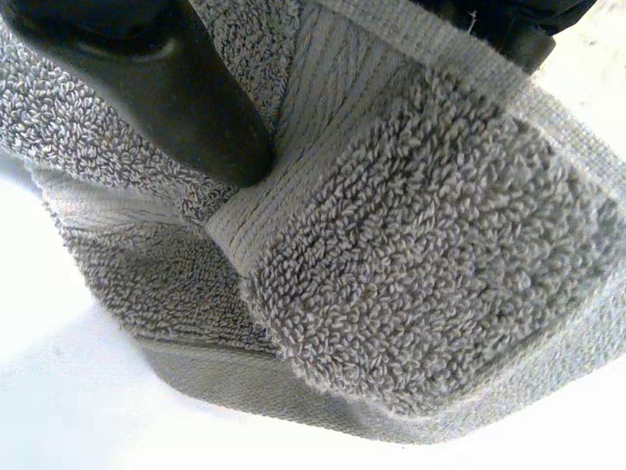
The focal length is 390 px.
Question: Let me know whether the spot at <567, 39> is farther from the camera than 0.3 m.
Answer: yes

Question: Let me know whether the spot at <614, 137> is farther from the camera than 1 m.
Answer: no

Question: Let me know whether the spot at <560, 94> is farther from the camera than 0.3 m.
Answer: yes

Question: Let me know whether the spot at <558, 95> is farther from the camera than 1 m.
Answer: no

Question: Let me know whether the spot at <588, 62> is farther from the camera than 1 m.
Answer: no

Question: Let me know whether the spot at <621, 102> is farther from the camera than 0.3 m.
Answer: yes

